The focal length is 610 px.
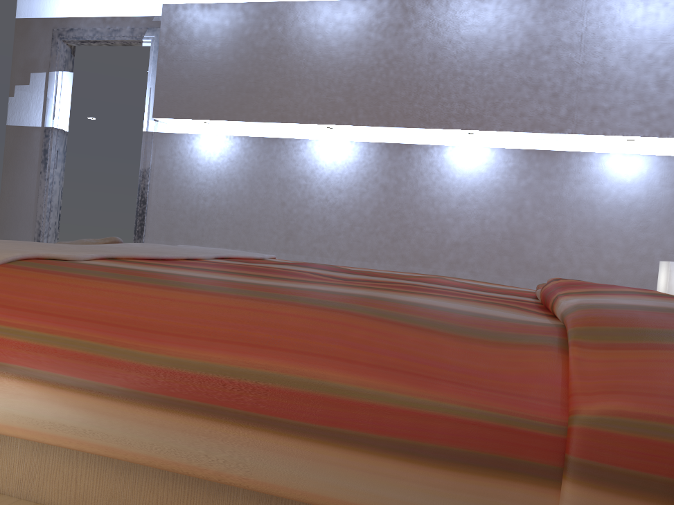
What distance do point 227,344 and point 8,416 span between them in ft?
1.62

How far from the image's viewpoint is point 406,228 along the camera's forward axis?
4.16m

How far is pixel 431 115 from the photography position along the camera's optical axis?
389cm

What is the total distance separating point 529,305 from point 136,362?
3.45 feet

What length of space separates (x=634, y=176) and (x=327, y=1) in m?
2.27

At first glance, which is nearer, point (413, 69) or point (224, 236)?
point (413, 69)

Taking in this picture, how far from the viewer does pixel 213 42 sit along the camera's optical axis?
14.3 feet

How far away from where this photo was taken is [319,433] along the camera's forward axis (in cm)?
106

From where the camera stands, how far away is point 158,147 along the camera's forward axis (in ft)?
15.5

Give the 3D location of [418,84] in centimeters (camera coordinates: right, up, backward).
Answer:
(52, 108, -392)

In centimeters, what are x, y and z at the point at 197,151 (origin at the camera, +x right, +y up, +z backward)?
(-105, 76, -463)

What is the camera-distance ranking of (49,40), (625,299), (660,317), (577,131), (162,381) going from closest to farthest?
(660,317) → (162,381) → (625,299) → (577,131) → (49,40)

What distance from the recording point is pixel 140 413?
115 cm

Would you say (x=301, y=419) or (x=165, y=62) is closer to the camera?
(x=301, y=419)

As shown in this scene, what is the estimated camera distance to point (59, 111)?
5.03m

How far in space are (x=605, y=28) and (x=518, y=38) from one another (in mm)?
490

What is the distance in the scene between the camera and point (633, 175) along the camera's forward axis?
3.75 m

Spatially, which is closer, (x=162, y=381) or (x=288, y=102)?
(x=162, y=381)

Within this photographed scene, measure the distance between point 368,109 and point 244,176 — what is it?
1082 millimetres

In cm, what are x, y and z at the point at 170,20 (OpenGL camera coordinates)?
(-121, 169, -445)

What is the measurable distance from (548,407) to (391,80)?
129 inches

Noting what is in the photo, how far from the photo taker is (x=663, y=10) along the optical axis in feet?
11.5

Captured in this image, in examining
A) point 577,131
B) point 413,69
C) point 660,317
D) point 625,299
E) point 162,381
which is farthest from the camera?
point 413,69
